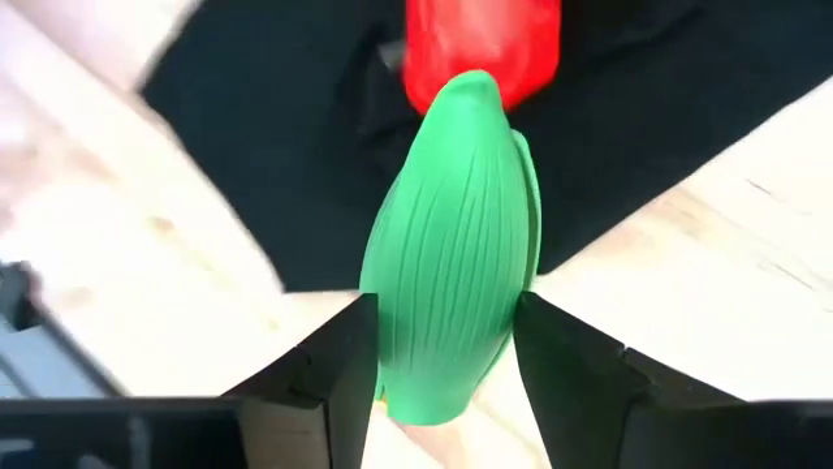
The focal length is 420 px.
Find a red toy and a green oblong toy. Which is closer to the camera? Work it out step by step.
Red toy: pixel (492, 37), depth ≈ 14.0 cm
Green oblong toy: pixel (449, 266), depth ≈ 9.5 cm
Comparison: 9.5 < 14.0
Answer: green oblong toy
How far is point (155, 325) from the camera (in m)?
0.295
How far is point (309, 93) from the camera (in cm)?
21.6
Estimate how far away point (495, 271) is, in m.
0.097
